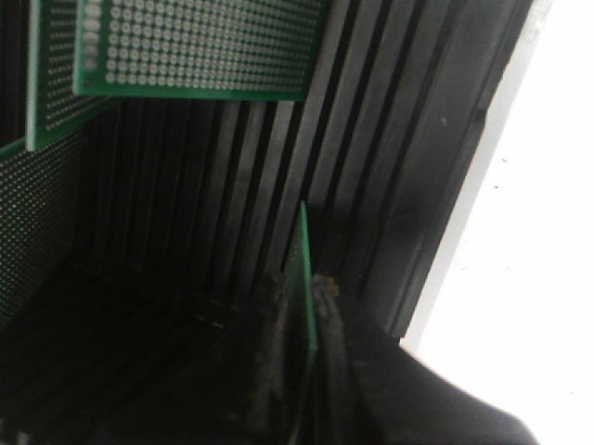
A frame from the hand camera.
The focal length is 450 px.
- which one closer to camera, the spot at (220,35) or the spot at (416,94)?
= spot at (220,35)
- which one closer to camera, the spot at (18,390) or the spot at (101,229)?
= spot at (18,390)
- please estimate depth for the spot at (312,95)
[m] Leave out the unit.
= 0.15
- how far is it the spot at (101,229) to the spot at (220,35)
[m] Leave out the unit.
= 0.11
- Camera-to-spot at (181,140) range (m)? Leave out the unit.
= 0.17
